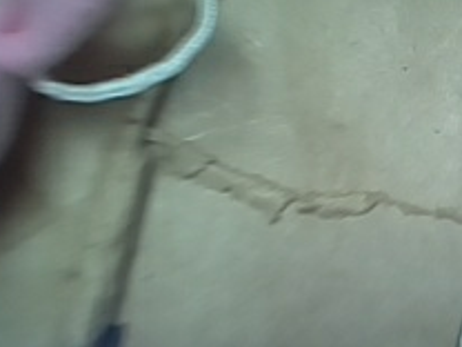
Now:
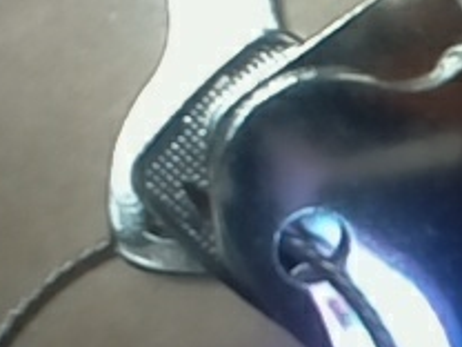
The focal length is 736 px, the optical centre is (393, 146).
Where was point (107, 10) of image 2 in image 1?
[378, 294]
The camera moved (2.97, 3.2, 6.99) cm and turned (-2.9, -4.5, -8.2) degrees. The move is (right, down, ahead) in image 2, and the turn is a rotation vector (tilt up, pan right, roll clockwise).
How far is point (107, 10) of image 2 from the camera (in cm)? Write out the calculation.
Same point in image 1: (378, 294)
Lens distortion: small
With the camera's turn undone = (378, 294) rotated by (2.9, 4.5, 8.2) degrees = (417, 256)
Shift in x = 417 - 107 = 310 px
Pixels from centre = 417 - 393 = 24 px
Depth = (focal length × move right - pixels from centre × move ahead) / shift = (736 × 2.97 - 24 × 6.99) / 310 = (2185.92 - 167.76) / 310 = 2018.16 / 310 = 6.5 cm
